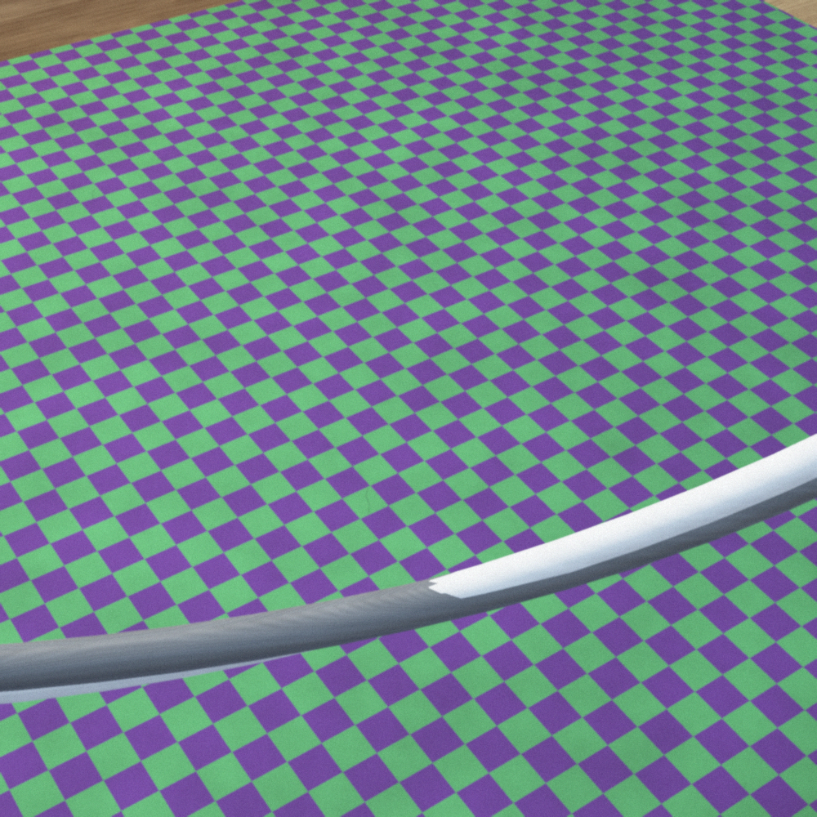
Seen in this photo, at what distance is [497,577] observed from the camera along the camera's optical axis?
1.180ft

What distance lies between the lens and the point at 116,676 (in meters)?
0.355

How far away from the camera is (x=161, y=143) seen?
0.984 metres

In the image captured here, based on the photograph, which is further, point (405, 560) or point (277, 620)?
point (405, 560)

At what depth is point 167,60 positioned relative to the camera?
1.081 meters

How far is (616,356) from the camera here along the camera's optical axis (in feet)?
2.661

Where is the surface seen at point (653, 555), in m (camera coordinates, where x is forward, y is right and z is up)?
(0.360, 0.066, -0.040)

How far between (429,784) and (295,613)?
0.832 ft

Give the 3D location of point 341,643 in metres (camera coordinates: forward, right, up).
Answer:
(0.362, -0.018, -0.064)

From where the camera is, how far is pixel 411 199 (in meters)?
0.936

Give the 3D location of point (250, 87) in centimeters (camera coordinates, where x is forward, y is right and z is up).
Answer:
(105.0, -12.5, 25.3)

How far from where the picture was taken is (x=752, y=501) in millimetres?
353

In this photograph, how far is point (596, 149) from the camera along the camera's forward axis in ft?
3.258

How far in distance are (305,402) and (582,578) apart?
0.428 metres

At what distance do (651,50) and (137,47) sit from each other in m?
0.427

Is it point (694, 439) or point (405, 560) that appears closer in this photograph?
point (405, 560)

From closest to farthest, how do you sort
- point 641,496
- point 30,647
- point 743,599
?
point 30,647 < point 743,599 < point 641,496

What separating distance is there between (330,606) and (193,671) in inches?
1.61

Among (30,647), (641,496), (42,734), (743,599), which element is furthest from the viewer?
(641,496)

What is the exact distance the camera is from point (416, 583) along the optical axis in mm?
364

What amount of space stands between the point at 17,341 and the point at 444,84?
1.405ft

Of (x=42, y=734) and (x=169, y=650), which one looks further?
(x=42, y=734)

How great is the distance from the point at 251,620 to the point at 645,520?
109 mm
